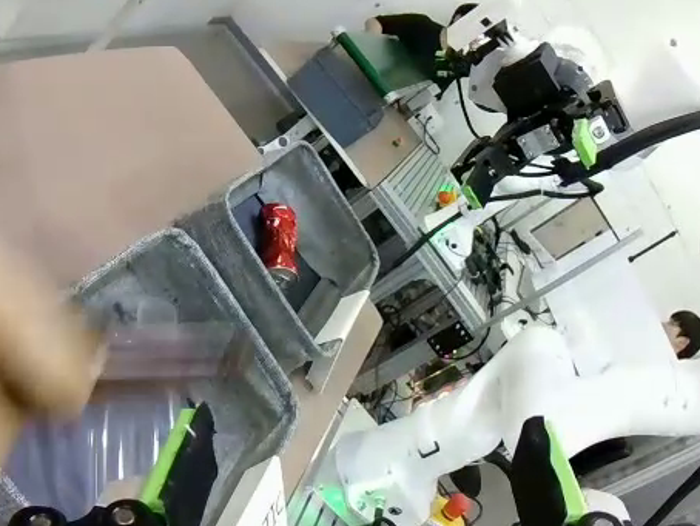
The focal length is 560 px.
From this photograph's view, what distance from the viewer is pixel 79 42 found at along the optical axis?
2.044m

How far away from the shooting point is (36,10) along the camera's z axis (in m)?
1.663

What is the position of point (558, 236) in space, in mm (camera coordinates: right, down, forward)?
(1121, -147, 2866)

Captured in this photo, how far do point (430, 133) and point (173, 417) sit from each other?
2.486m

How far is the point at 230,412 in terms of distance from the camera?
543 mm

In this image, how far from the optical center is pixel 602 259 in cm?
188.2

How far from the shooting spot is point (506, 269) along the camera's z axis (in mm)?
2413

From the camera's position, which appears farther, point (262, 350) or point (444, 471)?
point (444, 471)

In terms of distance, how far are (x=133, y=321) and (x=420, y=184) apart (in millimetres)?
1761

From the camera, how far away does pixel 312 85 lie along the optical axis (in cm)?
169.0

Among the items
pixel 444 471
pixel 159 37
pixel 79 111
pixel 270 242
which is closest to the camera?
pixel 79 111

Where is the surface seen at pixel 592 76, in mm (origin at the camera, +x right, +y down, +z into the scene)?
(230, -178, 478)

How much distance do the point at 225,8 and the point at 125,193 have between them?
123.23 inches

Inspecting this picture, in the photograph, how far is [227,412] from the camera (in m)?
0.542

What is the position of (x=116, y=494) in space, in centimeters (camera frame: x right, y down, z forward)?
(-19.3, 19.0, 40.8)

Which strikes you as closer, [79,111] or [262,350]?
[262,350]

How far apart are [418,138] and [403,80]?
488 millimetres

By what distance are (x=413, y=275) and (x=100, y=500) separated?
5.269ft

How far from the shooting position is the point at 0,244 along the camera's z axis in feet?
1.466

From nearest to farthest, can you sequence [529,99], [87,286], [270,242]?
1. [87,286]
2. [529,99]
3. [270,242]

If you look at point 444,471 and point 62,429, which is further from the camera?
point 444,471

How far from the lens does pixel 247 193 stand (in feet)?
2.592

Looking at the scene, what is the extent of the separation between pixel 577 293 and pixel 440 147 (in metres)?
1.147
